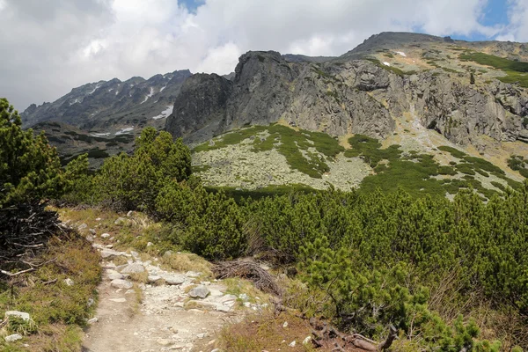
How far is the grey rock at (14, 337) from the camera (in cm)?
503.9
